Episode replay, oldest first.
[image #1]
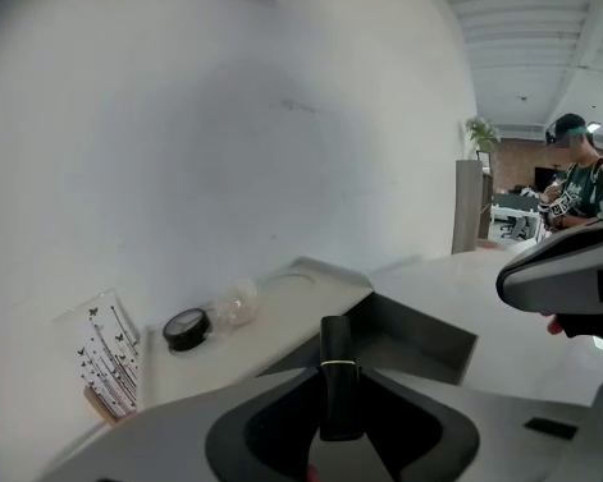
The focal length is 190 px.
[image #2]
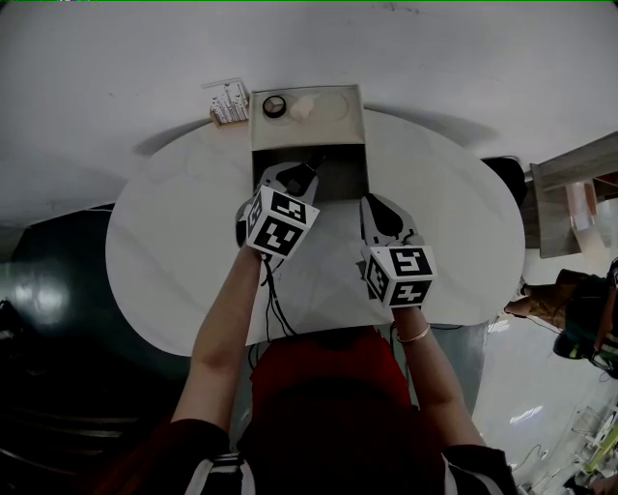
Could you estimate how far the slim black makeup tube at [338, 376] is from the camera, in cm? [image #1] 8.7
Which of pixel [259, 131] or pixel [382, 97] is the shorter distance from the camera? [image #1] pixel [259, 131]
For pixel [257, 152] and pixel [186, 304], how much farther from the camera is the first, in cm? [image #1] 3.8
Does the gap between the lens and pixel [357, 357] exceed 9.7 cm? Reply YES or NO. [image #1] YES.
